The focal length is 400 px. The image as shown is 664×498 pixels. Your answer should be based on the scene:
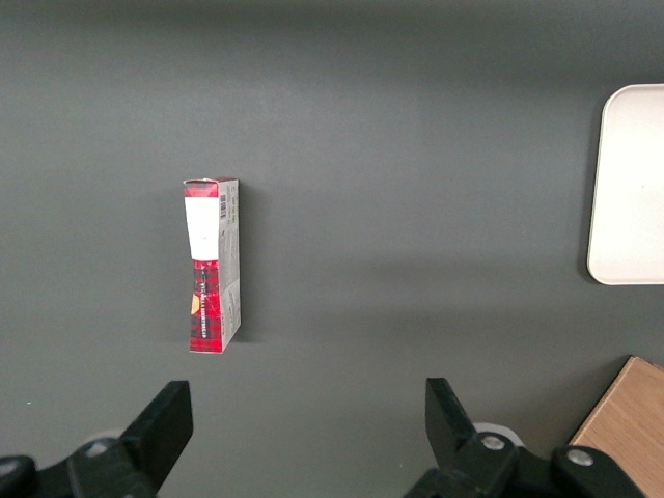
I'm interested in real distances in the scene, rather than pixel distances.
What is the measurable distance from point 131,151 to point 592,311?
66.0 centimetres

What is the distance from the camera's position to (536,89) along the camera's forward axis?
1.659ft

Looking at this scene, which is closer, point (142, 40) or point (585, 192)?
point (142, 40)

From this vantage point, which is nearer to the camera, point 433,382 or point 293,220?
point 433,382

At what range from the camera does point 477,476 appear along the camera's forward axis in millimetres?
85

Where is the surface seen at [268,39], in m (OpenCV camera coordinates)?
(-0.082, -0.262, 0.489)

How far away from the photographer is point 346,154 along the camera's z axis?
516 millimetres

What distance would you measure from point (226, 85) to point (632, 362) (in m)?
0.670

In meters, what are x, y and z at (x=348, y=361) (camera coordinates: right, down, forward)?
(0.019, 0.152, 0.569)

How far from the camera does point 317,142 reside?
0.513 meters

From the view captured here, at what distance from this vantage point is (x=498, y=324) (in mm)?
564

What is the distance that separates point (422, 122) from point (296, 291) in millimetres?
275

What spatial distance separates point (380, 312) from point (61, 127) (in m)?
0.475

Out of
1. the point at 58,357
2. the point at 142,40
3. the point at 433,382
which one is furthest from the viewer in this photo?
the point at 58,357

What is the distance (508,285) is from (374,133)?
0.909 feet

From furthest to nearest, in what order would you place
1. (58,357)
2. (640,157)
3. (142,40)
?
(58,357), (640,157), (142,40)

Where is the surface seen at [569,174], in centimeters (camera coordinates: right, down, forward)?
(30.9, -10.5, 52.8)

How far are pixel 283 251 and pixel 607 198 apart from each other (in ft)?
1.436

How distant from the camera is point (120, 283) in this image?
21.31 inches

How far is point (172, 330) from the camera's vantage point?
55.6cm

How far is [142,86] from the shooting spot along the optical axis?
0.495m

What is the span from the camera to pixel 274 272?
0.544 meters
